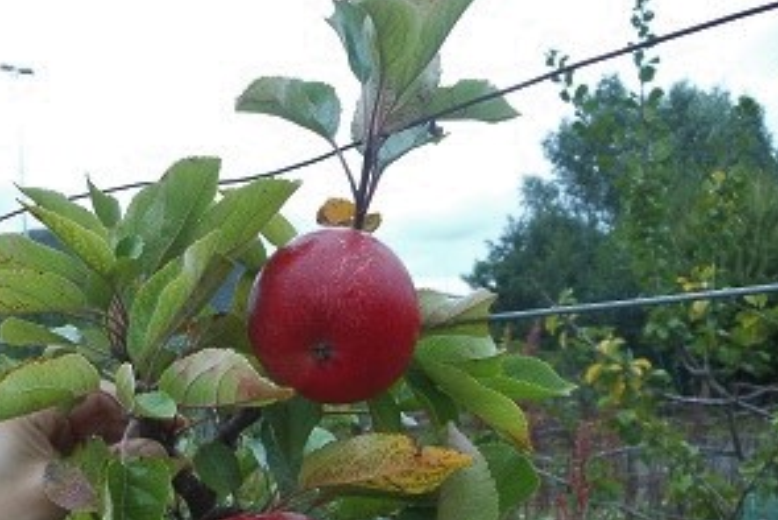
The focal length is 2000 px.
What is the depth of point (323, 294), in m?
0.836
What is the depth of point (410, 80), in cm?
86.0
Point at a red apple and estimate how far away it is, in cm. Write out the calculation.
Pixel: (333, 315)
Opposite edges: (296, 238), (375, 394)
Size in pixels = √((375 - 296)² + (394 - 238)²) = 175 px
Physical size ≈ 7.4 cm
Depth = focal length × physical size / size in pixels = 2000 × 7.4 / 175 = 84.6 cm
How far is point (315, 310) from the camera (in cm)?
83.7
